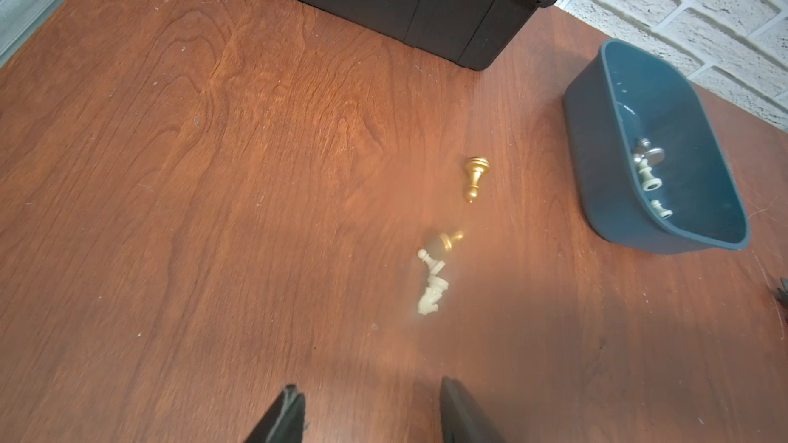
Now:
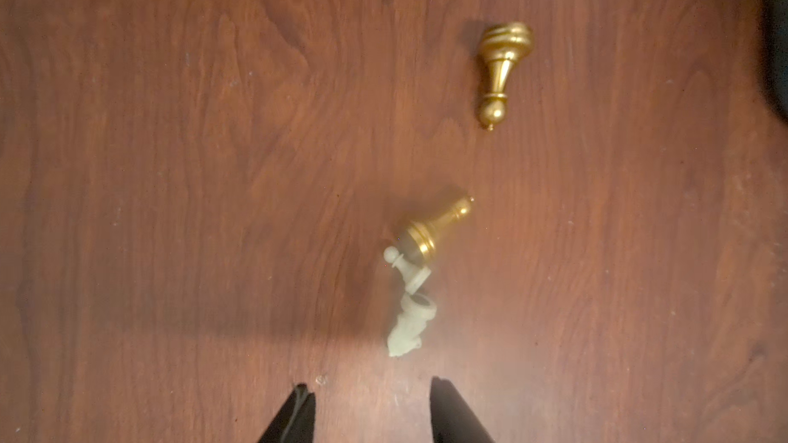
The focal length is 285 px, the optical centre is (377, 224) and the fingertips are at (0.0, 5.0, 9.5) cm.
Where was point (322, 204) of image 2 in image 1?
[384, 220]
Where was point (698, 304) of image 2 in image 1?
[572, 312]
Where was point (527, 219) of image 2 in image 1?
[489, 250]
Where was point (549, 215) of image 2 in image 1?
[499, 250]
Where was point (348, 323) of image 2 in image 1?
[394, 292]
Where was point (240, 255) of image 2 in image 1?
[334, 238]
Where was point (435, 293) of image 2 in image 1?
[444, 282]
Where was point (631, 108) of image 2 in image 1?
[530, 209]
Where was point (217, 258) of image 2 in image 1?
[319, 237]
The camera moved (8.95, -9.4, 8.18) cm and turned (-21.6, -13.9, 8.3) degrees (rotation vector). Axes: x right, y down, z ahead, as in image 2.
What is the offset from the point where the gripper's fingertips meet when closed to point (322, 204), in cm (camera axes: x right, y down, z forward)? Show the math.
In image 1: (384, 220)
Lens distortion: small
Without the rotation = (384, 220) rotated by (21.6, 13.9, -8.3) degrees = (450, 97)
Shift in x = 450 - 322 = 128 px
Pixels from centre = 450 - 377 = 73 px
Depth = (focal length · move right - pixels from centre · move ahead) / shift = (285 · 8.95 - 73 · 8.18) / 128 = (2550.75 - 597.14) / 128 = 1953.61 / 128 = 15.3 cm
Right of the camera = (x - centre x) · depth / focal length = (322 - 377) · 15.3 / 285 = -3.0 cm
Down from the camera = (y - centre y) · depth / focal length = (204 - 224) · 15.3 / 285 = -1.1 cm
From the fingertips = (right, down, depth) - fingertips = (-3.0, -1.1, 15.3) - (0.0, 5.0, 9.5) = (-3.0, -6.1, 5.8) cm
Would the fingertips close on that exact spot? no
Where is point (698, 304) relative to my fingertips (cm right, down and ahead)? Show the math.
In image 1: (572, 312)
Lens distortion: small
Without the rotation = (572, 312) rotated by (21.6, 13.9, -8.3) degrees = (693, 169)
Shift in y = 169 - 304 = -135 px
Pixels from centre = 169 - 224 = -55 px
Depth = (focal length · move down - pixels from centre · move ahead) / shift = (285 · (-9.4) - (-55) · 8.18) / (-135) = (-2679 - (-449.9)) / (-135) = -2229.1 / (-135) = 16.5 cm
Right of the camera ≈ 18.7 cm
Down from the camera ≈ 4.3 cm
From the fingertips = (right, down, depth) - fingertips = (18.7, 4.3, 16.5) - (0.0, 5.0, 9.5) = (18.7, -0.7, 7.0) cm
Would the fingertips close on that exact spot? no
